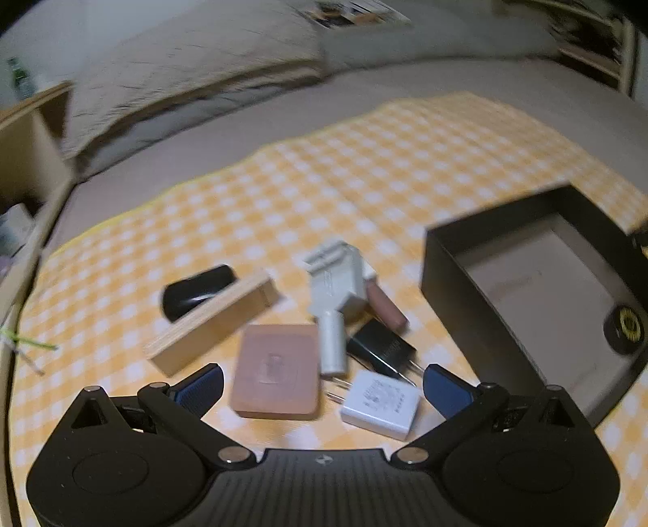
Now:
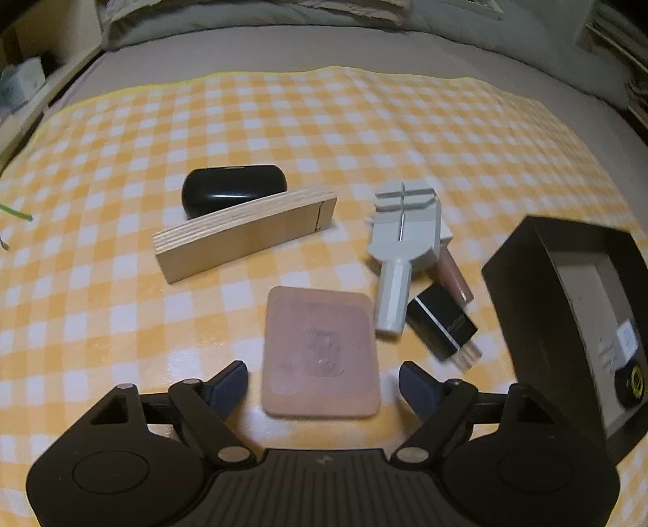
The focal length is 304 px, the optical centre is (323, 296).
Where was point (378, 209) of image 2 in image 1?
[310, 273]
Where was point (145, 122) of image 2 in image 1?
[125, 250]
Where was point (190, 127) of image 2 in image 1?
[160, 246]
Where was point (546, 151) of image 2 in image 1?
[480, 141]
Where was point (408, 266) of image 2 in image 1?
[338, 314]
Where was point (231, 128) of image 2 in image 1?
[191, 238]
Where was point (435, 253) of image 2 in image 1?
[359, 296]
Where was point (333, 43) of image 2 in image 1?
[265, 119]
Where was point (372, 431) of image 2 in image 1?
hidden
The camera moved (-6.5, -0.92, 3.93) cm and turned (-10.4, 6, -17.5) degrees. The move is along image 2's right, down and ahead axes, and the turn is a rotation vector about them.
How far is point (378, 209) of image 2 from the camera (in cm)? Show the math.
Match in image 1: (310, 273)
Lens distortion: small
With the camera's turn undone = (310, 273) rotated by (10.4, -6, 17.5) degrees = (294, 208)
Parallax in x = 294 - 378 = -84 px
Pixels from centre = 294 - 323 = -29 px
Depth = (focal length · move right - pixels from centre · move ahead) / parallax = (304 · (-6.5) - (-29) · 3.93) / (-84) = (-1976 - (-113.97)) / (-84) = -1862.03 / (-84) = 22.2 cm
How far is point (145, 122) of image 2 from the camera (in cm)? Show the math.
Match in image 1: (125, 250)
Lens distortion: too large to triangulate
Estimated depth ≈ 25.6 cm
